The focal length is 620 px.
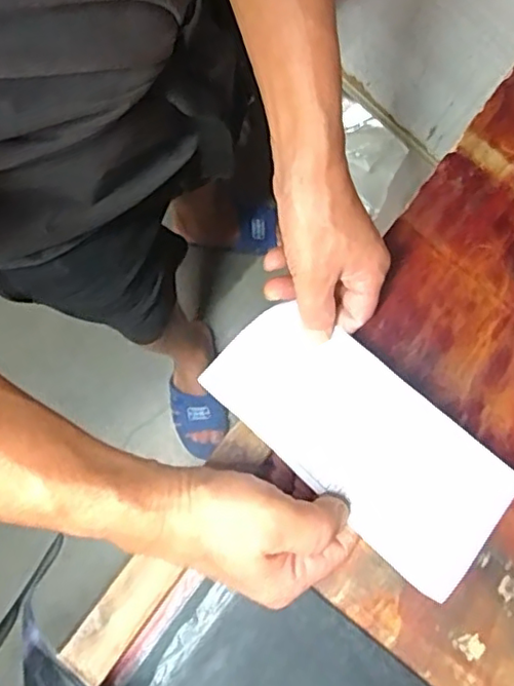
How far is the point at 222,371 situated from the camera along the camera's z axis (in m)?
0.46

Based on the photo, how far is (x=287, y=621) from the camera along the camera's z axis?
0.48 m

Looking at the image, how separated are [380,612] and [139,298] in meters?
0.46

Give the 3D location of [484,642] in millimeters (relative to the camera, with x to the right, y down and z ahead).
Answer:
(162, 201, 475)

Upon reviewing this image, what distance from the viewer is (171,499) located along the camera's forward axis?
1.294ft

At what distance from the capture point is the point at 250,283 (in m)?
1.28

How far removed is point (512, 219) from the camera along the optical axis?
18.91 inches

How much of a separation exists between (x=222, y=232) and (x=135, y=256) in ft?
2.16

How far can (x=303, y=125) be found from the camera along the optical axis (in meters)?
0.37

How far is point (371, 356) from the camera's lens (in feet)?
1.48

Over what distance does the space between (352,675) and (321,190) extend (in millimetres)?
329

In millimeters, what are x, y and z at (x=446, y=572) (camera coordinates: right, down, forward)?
(115, 131, 398)

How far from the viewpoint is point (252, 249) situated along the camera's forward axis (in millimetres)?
1325

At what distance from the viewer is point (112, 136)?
16.41 inches

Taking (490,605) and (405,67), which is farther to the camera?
(405,67)

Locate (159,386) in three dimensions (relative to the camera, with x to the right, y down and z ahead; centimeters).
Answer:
(-19.0, 7.0, 132.7)

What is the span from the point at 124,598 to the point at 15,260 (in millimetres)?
267

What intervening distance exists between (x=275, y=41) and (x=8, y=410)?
26.0cm

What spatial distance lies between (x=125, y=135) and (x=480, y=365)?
0.32 meters
